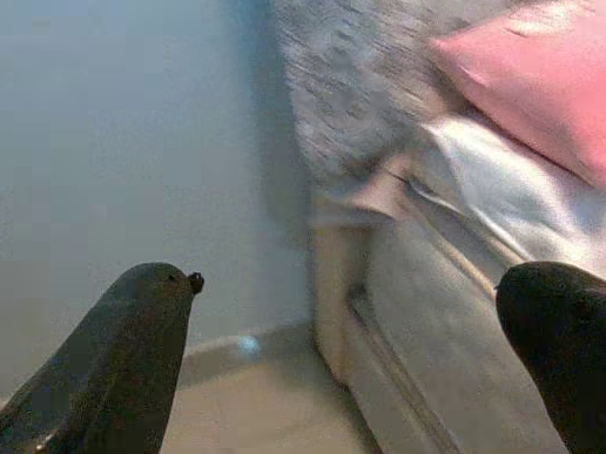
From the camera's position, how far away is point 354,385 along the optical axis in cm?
89.7

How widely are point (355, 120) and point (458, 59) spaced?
0.446 ft

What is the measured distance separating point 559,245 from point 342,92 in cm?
29.5

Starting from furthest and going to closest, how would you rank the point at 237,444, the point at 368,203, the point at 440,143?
the point at 237,444 → the point at 368,203 → the point at 440,143

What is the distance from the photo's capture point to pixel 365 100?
1.878 ft

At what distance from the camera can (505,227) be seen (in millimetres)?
469

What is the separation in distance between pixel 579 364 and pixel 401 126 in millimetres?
530

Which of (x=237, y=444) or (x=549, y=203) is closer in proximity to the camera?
(x=549, y=203)

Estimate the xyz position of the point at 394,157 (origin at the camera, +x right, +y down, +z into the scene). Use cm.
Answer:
(11.4, -8.6, 60.2)

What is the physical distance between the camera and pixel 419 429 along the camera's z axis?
2.217 ft

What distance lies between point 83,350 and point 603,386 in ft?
0.25

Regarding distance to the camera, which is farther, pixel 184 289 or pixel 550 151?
pixel 550 151

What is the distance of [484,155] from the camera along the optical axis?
0.49 metres

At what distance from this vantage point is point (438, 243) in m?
0.55

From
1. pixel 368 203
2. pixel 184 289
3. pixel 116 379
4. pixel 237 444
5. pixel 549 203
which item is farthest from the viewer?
pixel 237 444

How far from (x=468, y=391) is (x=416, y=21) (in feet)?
1.42

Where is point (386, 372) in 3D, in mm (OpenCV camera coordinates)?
(132, 229, 745)

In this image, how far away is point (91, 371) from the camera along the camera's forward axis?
0.209ft

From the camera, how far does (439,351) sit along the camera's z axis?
0.58 meters

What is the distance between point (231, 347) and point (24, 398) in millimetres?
965

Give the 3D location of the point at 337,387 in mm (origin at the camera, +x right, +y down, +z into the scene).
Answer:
(71, 330, 973)

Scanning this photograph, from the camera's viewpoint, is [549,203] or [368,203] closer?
[549,203]

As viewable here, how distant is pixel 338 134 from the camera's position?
59.0 cm
